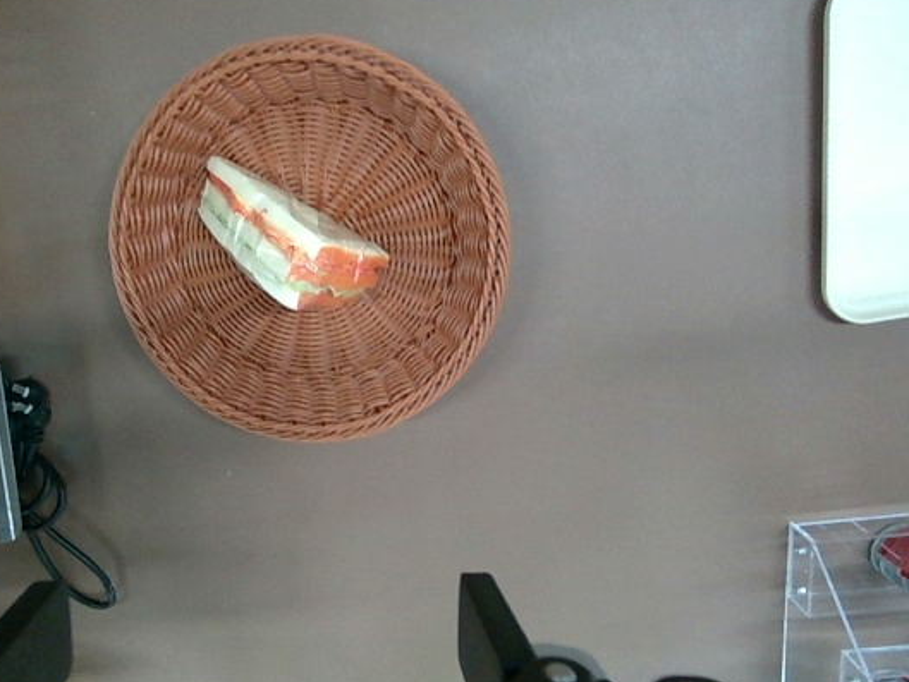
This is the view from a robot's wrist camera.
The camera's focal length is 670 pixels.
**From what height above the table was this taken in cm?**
54.4

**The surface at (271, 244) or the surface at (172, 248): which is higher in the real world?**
surface at (271, 244)

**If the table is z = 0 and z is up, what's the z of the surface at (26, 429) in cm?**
2.5

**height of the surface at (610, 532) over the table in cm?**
0.0

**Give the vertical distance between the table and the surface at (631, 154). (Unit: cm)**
0.0

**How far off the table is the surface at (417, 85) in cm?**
5.6

